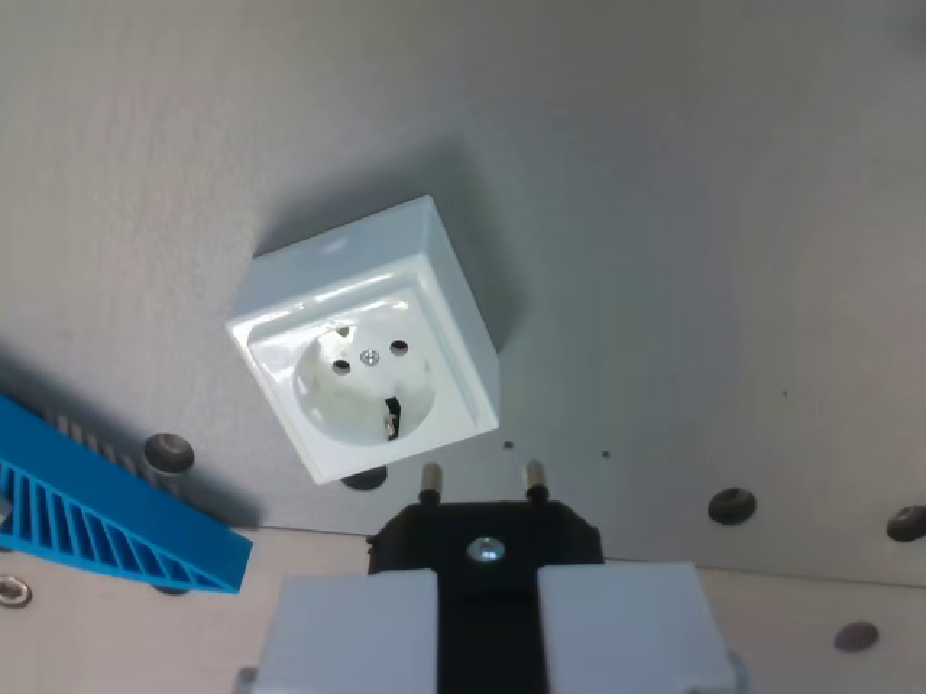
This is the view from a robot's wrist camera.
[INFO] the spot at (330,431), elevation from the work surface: 2in.
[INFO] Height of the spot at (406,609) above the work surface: 7in.
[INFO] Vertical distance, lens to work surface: 10in.
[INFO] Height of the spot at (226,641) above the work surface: 0in.
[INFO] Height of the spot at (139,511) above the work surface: 1in.
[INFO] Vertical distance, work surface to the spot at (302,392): 2in.
